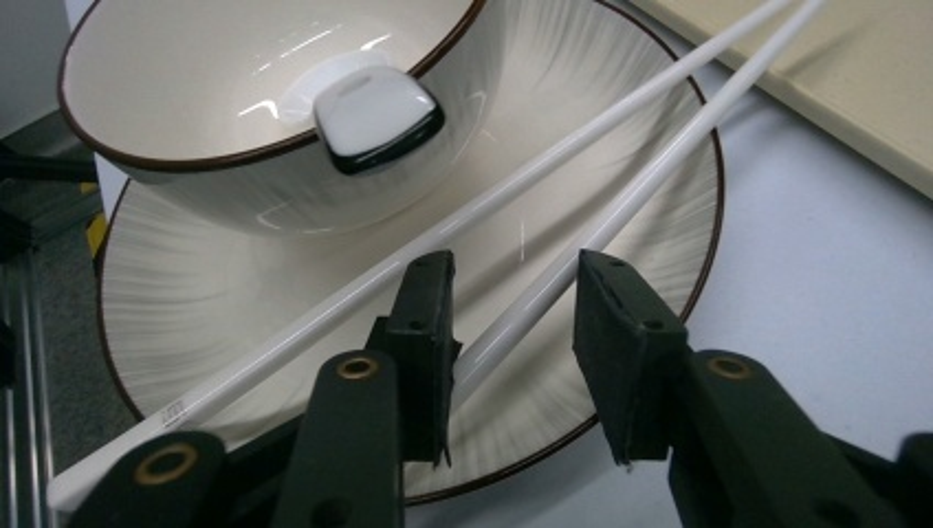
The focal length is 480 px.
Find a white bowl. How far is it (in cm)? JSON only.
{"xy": [183, 71], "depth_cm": 14.2}
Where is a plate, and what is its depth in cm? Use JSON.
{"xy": [205, 287], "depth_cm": 15.5}
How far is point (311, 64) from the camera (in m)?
0.164
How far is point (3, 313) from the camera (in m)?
1.059
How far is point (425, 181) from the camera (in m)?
0.120
